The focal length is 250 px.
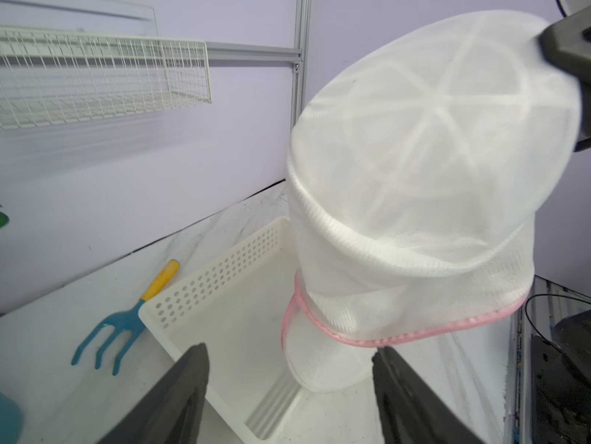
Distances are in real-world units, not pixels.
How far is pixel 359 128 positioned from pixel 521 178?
0.254 feet

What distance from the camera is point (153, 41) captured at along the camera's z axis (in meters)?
0.44

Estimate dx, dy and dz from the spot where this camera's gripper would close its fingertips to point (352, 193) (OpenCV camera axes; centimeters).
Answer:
(2.9, -6.3, 3.1)

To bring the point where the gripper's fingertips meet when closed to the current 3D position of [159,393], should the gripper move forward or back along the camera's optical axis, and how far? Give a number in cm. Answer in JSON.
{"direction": "back", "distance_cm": 2.6}

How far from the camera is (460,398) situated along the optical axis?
0.38 metres

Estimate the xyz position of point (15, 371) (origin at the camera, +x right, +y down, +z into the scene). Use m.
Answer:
(-0.407, 0.204, 0.362)

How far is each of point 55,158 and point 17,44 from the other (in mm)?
151

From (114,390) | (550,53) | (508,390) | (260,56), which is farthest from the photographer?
(260,56)

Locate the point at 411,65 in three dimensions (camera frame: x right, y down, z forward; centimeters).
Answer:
(6.0, -7.5, 12.7)

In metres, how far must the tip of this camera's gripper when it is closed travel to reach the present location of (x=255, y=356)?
0.35

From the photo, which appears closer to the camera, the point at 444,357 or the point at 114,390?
the point at 114,390

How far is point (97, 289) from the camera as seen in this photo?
0.48 m

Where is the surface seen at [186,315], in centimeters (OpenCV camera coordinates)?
(-19.2, 15.3, 43.8)

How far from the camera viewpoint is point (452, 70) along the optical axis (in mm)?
120

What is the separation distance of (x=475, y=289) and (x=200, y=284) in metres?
0.41

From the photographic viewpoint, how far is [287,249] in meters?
0.61

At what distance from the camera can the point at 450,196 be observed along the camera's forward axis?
0.12 metres

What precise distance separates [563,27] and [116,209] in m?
0.64

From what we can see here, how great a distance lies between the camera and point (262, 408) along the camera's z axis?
1.147ft

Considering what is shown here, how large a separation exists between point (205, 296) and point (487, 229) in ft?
1.47

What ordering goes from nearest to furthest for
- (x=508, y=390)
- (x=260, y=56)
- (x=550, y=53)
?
(x=550, y=53) < (x=508, y=390) < (x=260, y=56)

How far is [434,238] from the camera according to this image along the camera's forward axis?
122 millimetres

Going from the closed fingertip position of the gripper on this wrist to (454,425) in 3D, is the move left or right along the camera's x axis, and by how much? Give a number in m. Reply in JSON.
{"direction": "right", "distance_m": 0.039}

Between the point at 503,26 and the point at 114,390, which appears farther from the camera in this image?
the point at 114,390

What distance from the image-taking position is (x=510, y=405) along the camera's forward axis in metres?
0.38

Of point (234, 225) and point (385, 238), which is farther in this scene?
point (234, 225)

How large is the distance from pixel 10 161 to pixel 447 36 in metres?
0.56
